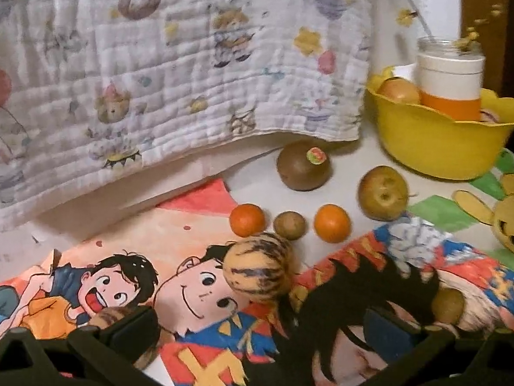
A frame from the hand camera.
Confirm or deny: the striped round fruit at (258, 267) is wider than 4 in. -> Nope
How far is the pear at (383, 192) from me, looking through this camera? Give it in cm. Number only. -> 27.8
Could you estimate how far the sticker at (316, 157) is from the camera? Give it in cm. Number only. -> 33.7
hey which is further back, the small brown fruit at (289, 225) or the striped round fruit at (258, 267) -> small brown fruit
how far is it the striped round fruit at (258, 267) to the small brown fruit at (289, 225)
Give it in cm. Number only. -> 8.2
